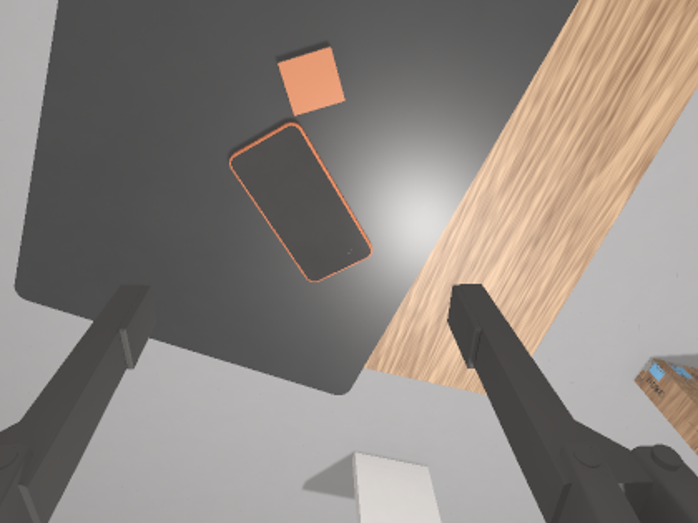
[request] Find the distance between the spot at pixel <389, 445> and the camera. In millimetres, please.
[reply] 1794 mm.
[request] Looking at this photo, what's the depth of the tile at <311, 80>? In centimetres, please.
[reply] 36.6 cm.
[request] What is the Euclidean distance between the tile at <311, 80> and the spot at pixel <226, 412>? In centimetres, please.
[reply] 152.4 cm.
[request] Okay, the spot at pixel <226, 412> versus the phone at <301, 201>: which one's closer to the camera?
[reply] The phone at <301, 201>.
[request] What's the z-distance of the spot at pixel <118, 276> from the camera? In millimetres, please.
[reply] 461 mm.
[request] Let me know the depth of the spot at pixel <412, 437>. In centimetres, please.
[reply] 177.7 cm.
